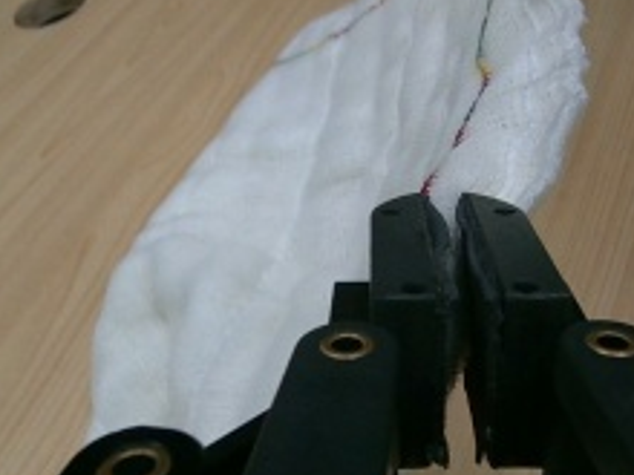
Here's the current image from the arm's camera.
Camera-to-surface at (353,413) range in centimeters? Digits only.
6.4
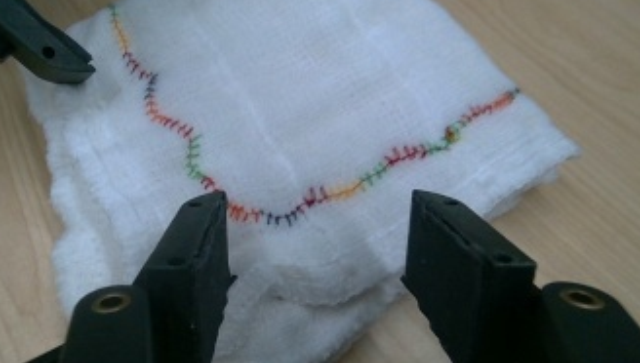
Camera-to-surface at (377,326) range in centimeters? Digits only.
12.5
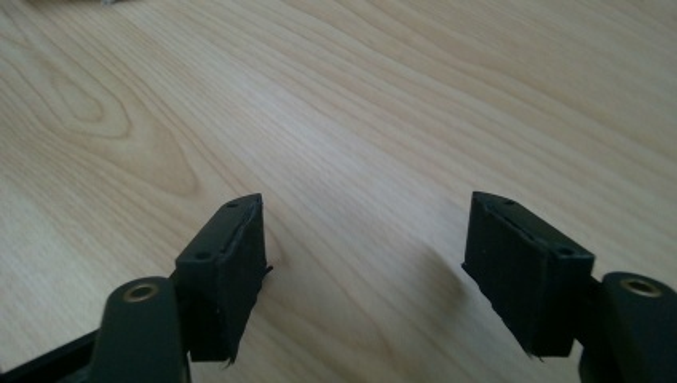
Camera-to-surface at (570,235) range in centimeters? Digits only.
12.2
